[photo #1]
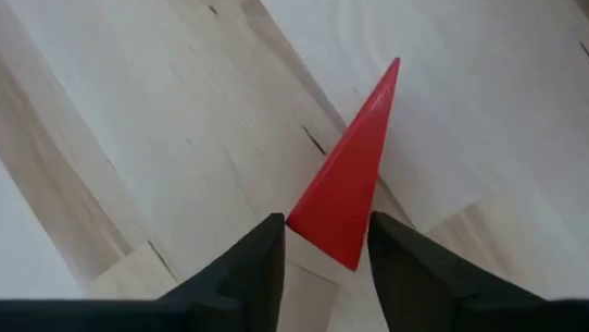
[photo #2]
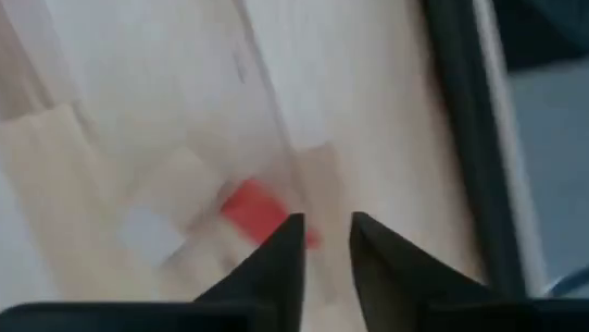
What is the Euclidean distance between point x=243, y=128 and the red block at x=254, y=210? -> About 4.3 cm.
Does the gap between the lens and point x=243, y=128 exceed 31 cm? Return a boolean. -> False
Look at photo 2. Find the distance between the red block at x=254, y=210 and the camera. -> Roughly 18.7 cm from the viewpoint.
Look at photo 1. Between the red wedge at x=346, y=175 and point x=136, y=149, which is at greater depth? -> It would be point x=136, y=149.
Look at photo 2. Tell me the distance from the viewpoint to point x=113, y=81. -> Around 16.5 cm.
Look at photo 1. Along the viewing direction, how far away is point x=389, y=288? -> Looks like 8.7 cm.
